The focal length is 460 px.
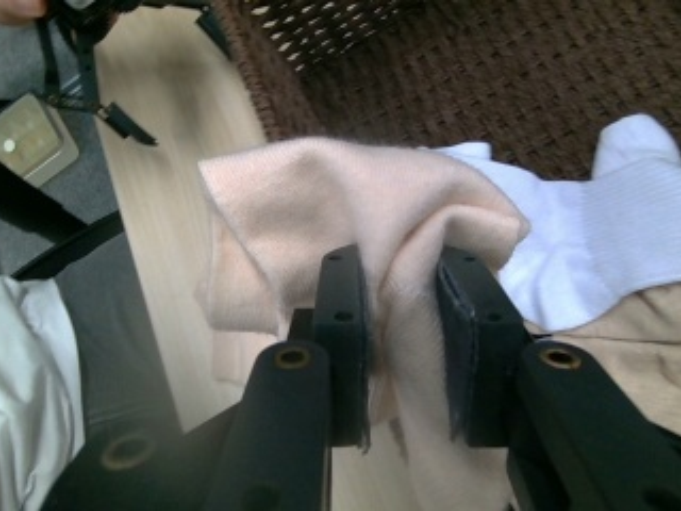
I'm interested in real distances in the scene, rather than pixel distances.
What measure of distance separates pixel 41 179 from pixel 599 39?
1.448 meters

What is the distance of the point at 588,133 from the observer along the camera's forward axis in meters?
0.273

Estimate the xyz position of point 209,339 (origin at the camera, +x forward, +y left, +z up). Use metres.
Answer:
(0.321, 0.089, -0.058)

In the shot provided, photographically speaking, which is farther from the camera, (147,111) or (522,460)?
(147,111)

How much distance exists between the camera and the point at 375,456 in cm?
26.8

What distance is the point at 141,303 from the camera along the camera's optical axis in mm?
432

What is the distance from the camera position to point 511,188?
261 millimetres

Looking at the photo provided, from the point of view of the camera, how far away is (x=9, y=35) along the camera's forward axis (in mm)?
1587

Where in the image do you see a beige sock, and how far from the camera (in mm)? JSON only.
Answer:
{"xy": [354, 213], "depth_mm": 113}

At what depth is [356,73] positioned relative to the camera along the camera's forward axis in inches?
13.06

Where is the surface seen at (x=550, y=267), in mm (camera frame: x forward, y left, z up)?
(246, -114, -6)

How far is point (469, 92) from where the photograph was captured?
0.994 feet

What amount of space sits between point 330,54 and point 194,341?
22.5 centimetres

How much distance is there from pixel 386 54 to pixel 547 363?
0.305 metres

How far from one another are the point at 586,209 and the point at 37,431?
420mm

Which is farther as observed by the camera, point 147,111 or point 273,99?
point 147,111

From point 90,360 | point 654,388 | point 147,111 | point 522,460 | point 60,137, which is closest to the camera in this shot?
point 522,460

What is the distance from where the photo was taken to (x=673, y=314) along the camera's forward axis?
0.210 m
